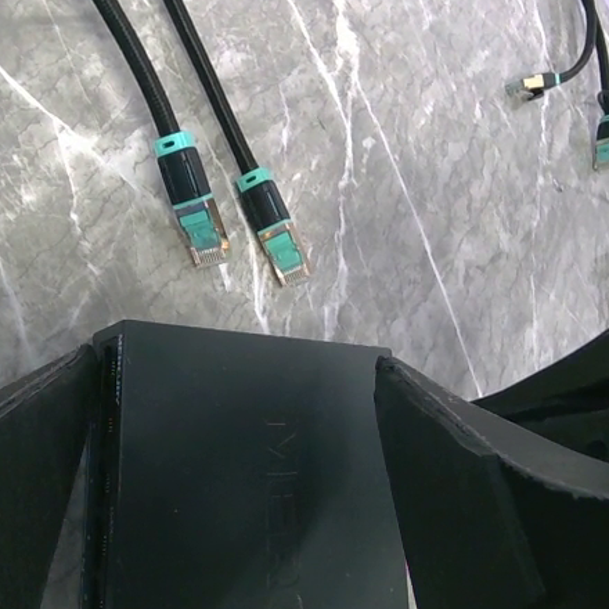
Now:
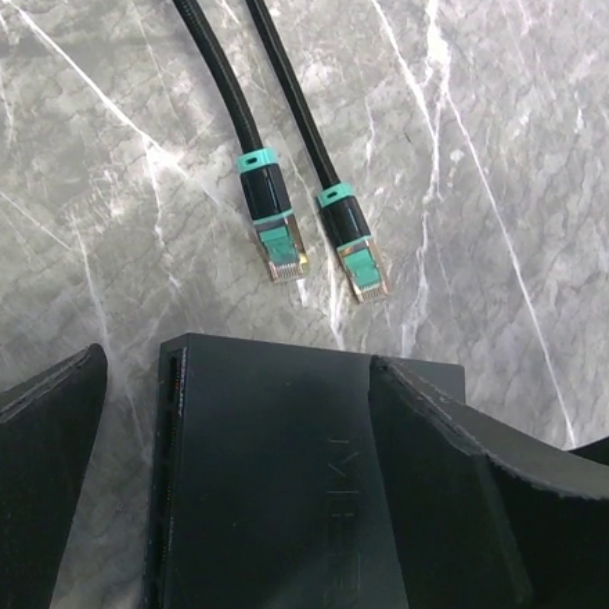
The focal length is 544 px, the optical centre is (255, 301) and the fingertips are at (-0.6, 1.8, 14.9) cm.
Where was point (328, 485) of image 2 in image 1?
[268, 467]
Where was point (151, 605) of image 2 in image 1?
[92, 602]
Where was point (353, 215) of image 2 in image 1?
[272, 199]
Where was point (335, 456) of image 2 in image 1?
[274, 439]
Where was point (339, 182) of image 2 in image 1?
[258, 166]
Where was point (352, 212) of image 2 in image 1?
[271, 196]
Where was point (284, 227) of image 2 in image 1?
[204, 211]
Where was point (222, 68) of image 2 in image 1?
[134, 50]
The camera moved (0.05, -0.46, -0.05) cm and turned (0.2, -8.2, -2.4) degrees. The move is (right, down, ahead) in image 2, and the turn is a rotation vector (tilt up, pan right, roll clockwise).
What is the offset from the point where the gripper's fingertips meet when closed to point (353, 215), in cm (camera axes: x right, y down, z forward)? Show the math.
Match in image 1: (272, 199)
Lens distortion: small
With the camera's turn undone = (272, 199) rotated by (-0.2, 8.2, 2.4) degrees = (355, 202)
Disparity in y = 202 - 215 = -13 px
Pixels from centre = 202 - 301 = -99 px
Depth = (focal length · move down - pixels from centre · move ahead) / disparity = (544 · (-0.46) - (-99) · (-0.05)) / (-13) = (-250.24 - 4.95) / (-13) = -255.19 / (-13) = 19.6 cm
Right of the camera = (x - centre x) · depth / focal length = (353 - 255) · 19.6 / 544 = 3.5 cm
Down from the camera = (y - centre y) · depth / focal length = (215 - 301) · 19.6 / 544 = -3.1 cm
From the fingertips = (right, down, depth) - fingertips = (3.5, -3.1, 19.6) - (-0.6, 1.8, 14.9) = (4.1, -4.9, 4.7) cm
If I closed now, would that point be between the fingertips? no
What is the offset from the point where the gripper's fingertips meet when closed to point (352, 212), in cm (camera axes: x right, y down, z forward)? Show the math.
Match in image 1: (271, 196)
Lens distortion: small
With the camera's turn undone = (271, 196) rotated by (-0.2, 8.2, 2.4) degrees = (354, 199)
Disparity in y = 199 - 212 = -13 px
Pixels from centre = 199 - 301 = -102 px
Depth = (focal length · move down - pixels from centre · move ahead) / disparity = (544 · (-0.46) - (-102) · (-0.05)) / (-13) = (-250.24 - 5.1) / (-13) = -255.34 / (-13) = 19.6 cm
Right of the camera = (x - centre x) · depth / focal length = (352 - 255) · 19.6 / 544 = 3.5 cm
Down from the camera = (y - centre y) · depth / focal length = (212 - 301) · 19.6 / 544 = -3.2 cm
From the fingertips = (right, down, depth) - fingertips = (3.5, -3.2, 19.6) - (-0.6, 1.8, 14.9) = (4.1, -5.0, 4.7) cm
If I closed now, would that point be between the fingertips? no
